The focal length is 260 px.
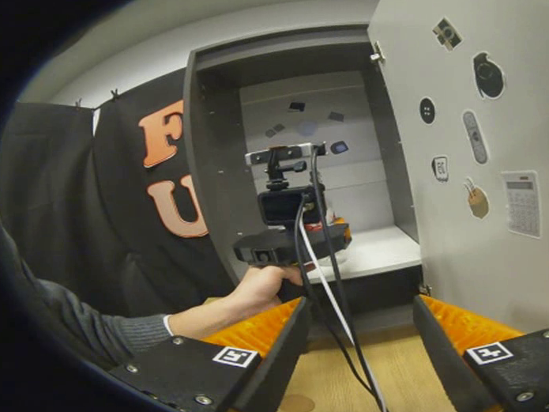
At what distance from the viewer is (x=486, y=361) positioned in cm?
3.7

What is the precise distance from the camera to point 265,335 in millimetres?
93

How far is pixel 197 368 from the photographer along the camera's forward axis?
0.194 ft

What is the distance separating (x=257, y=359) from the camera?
69 millimetres

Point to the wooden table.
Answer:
(396, 388)

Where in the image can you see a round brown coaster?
[297,403]

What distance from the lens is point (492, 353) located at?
39mm

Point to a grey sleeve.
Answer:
[96, 317]

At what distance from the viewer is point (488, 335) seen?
0.184ft

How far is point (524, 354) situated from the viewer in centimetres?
3.1

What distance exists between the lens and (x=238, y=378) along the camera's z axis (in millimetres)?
55

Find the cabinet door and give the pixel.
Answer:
(547, 151)
